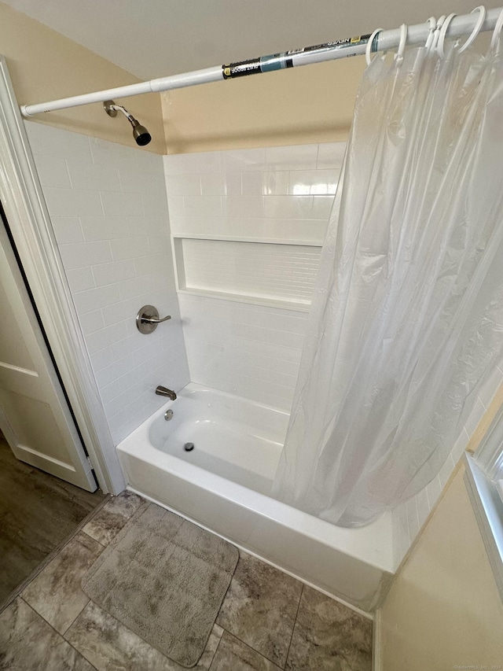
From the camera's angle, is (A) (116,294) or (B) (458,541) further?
(A) (116,294)

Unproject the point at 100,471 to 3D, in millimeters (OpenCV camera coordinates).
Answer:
(-829, 745, 1428)

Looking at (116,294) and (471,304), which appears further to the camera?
(116,294)

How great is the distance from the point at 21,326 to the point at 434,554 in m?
1.63

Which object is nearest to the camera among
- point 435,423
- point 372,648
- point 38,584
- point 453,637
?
point 453,637

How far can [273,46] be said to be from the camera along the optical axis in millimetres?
1006

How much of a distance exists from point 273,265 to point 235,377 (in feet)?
2.65

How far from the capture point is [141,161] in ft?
4.14

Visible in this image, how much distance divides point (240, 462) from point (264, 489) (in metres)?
0.23

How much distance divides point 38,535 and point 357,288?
1891 mm

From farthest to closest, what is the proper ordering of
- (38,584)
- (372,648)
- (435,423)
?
(38,584) > (372,648) > (435,423)

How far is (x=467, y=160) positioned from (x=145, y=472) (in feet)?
5.61

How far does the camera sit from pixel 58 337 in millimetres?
1095

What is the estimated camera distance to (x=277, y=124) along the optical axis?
3.88 ft

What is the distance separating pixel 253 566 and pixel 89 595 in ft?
2.30

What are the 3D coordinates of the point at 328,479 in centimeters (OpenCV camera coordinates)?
(31, 58, 105)

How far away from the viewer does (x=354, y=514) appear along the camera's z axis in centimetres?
103

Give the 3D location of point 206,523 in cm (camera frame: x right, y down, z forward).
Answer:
(-23, 95, 132)

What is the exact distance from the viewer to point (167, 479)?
1.28m

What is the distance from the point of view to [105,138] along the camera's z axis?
1121mm

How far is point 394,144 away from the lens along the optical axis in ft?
2.11

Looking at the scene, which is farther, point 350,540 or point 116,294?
point 116,294

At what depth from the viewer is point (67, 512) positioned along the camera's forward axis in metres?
1.42
